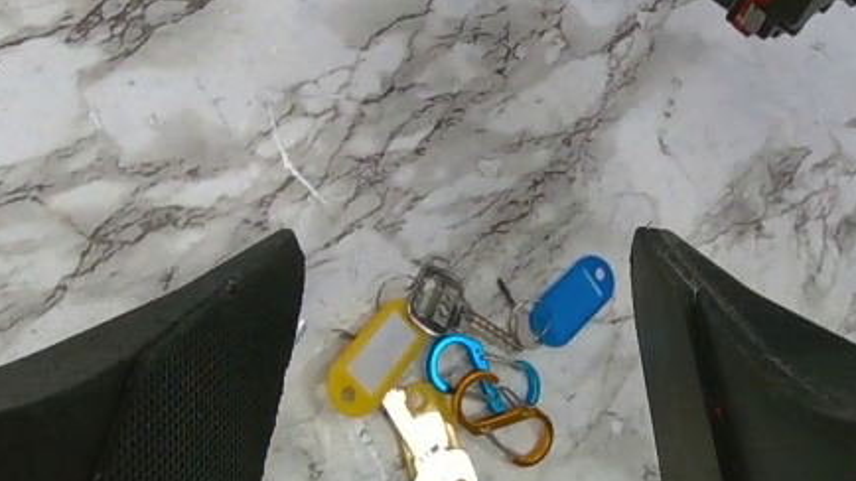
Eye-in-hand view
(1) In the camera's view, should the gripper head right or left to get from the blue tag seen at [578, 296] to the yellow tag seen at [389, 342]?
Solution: left
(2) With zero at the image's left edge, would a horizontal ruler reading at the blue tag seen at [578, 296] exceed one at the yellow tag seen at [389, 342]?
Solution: yes
